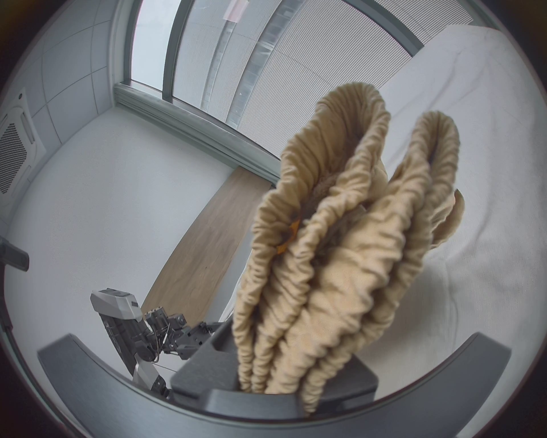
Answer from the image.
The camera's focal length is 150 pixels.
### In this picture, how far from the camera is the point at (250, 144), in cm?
121.3 cm.

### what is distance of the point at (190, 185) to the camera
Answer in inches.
46.9 in.

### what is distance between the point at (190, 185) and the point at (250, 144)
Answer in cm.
64.6 cm.

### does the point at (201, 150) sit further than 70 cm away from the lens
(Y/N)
Y.

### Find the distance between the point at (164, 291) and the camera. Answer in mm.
755 mm.

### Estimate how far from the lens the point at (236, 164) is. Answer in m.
1.399 m.

